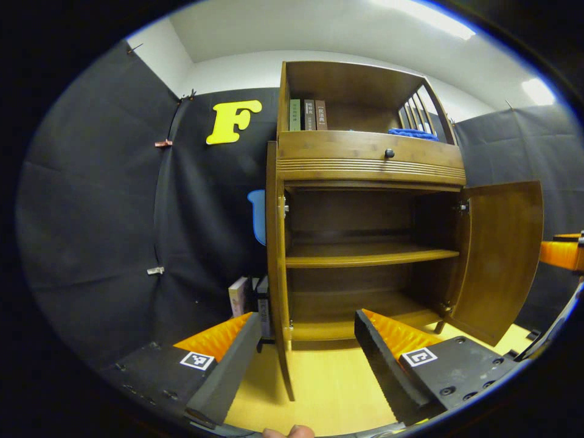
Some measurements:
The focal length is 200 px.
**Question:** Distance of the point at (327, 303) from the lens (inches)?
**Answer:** It's about 30.0 inches away.

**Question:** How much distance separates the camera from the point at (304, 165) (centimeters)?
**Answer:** It's about 46.5 centimeters away.

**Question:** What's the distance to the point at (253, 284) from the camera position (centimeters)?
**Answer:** Its depth is about 68.7 centimeters.

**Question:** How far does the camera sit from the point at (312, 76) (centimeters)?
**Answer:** Depth: 61.8 centimeters.

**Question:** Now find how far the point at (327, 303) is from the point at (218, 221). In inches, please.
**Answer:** I get 26.3 inches.

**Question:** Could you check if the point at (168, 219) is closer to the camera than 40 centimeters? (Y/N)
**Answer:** N

